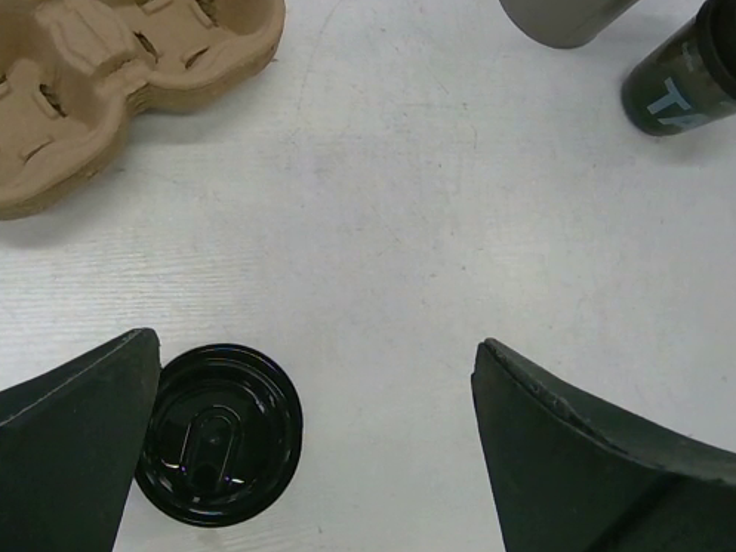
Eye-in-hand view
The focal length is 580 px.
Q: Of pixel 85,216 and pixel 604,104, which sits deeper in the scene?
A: pixel 604,104
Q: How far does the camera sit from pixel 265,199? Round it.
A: about 37 cm
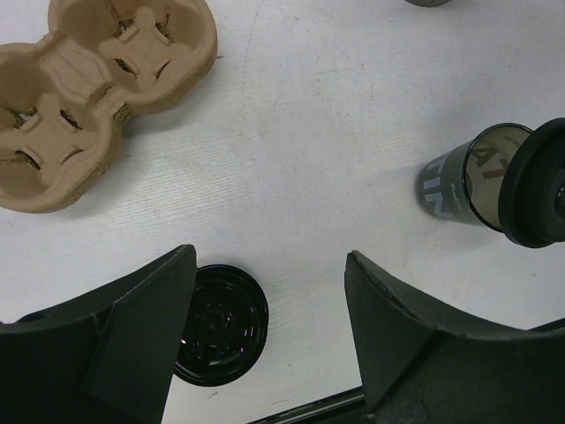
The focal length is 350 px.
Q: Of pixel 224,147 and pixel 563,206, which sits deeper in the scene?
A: pixel 224,147
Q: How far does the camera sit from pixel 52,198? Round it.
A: about 24 cm
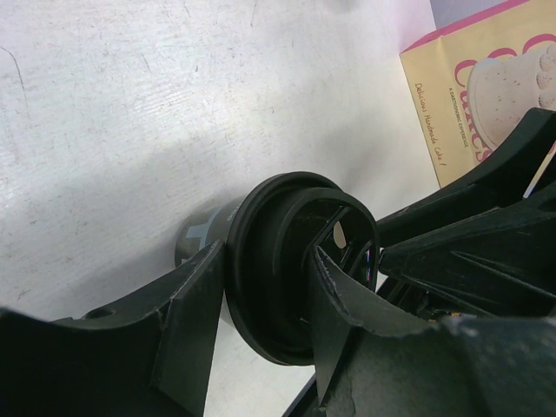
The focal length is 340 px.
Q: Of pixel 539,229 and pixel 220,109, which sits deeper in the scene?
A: pixel 220,109
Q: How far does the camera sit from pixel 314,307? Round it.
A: about 11 cm
